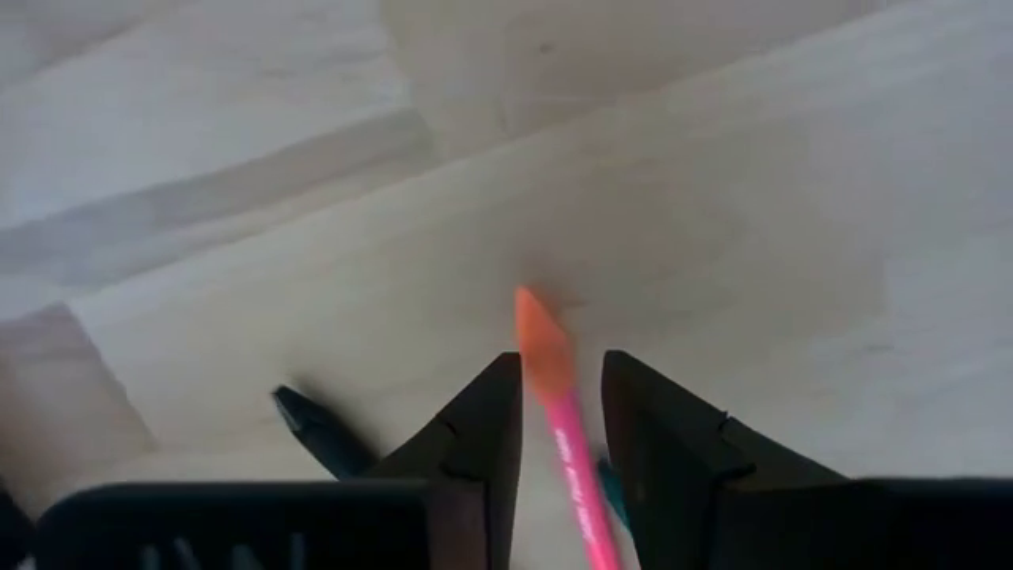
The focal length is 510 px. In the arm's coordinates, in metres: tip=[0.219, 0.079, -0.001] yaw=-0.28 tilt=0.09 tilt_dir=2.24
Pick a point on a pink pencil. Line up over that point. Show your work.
Pink pencil: at (546, 353)
Where the gripper would land: (558, 352)
Error right in the image ≈ -0.003 m
Error up in the image ≈ -0.001 m
Image right, in the arm's axes = (cos(yaw), sin(yaw)) = (cos(-0.28), sin(-0.28)) = (0.961, -0.276)
Image up, in the arm's axes = (-sin(yaw), cos(yaw)) = (0.276, 0.961)
Move = error right · image right + error up · image up = -0.003 · (0.961, -0.276) + (-0.001) · (0.276, 0.961) = (-0.003, 0.000) m
New position = tip + move = (0.219, 0.079) + (-0.003, 0.000) = (0.216, 0.079) m
Distance to move = √((-0.003)² + 0.000²) = 0.003 m
Lined up already (within 0.02 m)? 0.003 < 0.02, so yes
